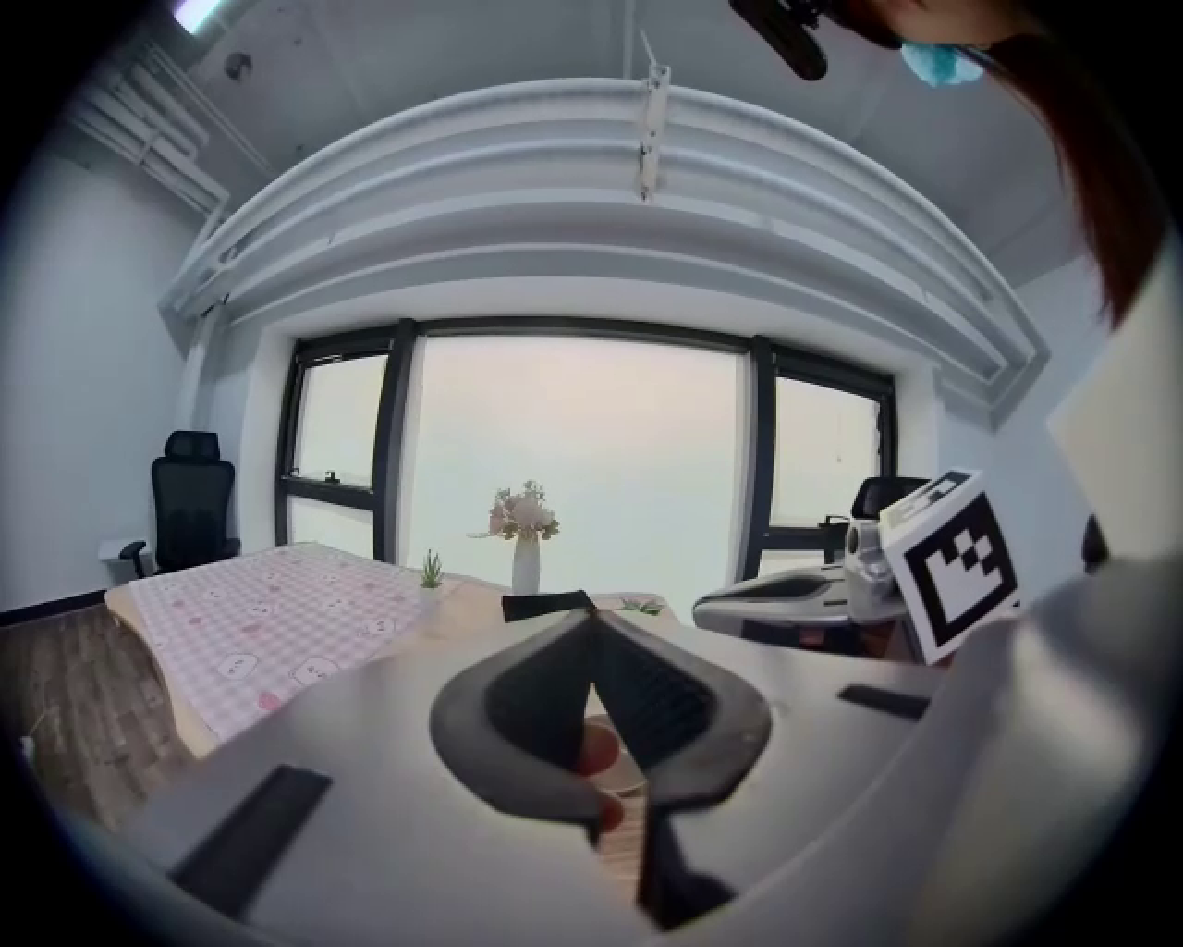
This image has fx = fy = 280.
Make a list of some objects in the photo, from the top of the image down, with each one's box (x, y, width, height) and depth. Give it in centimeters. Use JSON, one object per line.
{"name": "white flower vase", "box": [512, 535, 28, 61], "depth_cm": 70.2}
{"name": "green potted plant", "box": [421, 549, 23, 41], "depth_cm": 64.2}

